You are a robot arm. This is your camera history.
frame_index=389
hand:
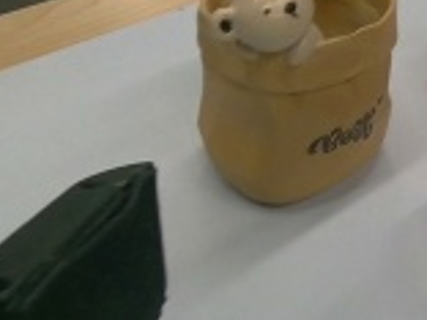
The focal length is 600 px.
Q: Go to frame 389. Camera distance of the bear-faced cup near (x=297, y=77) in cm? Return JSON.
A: {"value_cm": 21.0}
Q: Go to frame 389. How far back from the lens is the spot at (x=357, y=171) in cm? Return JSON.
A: {"value_cm": 26.6}
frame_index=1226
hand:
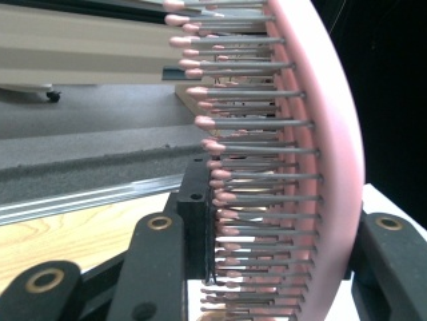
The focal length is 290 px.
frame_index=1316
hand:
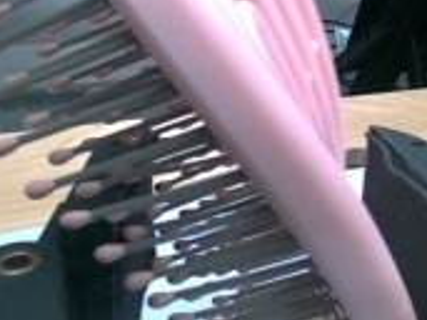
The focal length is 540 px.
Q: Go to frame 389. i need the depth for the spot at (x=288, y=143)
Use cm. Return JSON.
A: {"value_cm": 22.8}
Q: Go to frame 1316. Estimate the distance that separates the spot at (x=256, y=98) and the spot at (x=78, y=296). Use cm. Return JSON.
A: {"value_cm": 4.5}
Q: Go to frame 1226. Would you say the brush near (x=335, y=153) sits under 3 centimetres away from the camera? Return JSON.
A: {"value": false}
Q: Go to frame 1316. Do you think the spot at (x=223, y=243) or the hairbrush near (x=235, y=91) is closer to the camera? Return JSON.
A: {"value": "hairbrush near (x=235, y=91)"}
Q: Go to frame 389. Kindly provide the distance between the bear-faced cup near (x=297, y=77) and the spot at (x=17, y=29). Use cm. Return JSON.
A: {"value_cm": 26.3}
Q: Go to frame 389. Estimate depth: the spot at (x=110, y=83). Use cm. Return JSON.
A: {"value_cm": 33.3}
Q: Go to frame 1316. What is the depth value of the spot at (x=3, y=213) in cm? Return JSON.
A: {"value_cm": 29.0}
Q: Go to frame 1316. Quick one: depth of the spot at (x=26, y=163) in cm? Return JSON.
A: {"value_cm": 32.2}
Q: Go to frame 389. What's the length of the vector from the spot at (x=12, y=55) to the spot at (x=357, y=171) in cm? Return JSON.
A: {"value_cm": 23.4}
